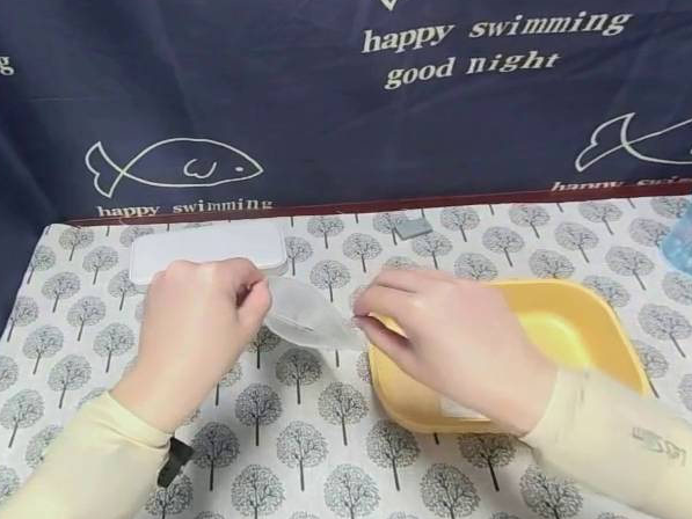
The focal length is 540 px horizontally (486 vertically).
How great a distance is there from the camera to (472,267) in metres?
0.706

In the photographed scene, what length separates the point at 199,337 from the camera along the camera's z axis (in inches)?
14.18

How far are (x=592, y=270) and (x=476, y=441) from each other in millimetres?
275

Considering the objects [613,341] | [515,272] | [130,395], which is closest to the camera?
[130,395]

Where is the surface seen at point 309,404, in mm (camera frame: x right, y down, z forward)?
(-41, 167, 597)

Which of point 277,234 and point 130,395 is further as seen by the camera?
point 277,234

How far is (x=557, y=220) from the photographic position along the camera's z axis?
75.2 cm

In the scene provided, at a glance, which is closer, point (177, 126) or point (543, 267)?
point (177, 126)

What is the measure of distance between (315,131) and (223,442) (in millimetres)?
390

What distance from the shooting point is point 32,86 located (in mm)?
555

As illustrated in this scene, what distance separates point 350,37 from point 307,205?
280 millimetres

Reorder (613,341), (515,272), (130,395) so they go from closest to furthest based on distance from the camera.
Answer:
(130,395) → (613,341) → (515,272)

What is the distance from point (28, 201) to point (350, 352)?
49.1 cm

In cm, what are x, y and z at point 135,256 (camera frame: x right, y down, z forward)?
(-28.2, -0.3, 70.2)

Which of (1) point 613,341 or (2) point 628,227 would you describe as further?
(2) point 628,227

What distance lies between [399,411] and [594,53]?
0.452 metres

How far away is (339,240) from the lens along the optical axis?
0.733 metres

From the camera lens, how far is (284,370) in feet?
2.036

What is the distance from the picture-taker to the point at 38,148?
638 mm

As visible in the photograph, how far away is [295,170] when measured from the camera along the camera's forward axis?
0.693 metres

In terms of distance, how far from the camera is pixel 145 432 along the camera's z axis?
343 millimetres

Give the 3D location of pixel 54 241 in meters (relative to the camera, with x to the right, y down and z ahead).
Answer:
(-0.415, -0.026, 0.725)

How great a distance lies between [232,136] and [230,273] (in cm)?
31.8
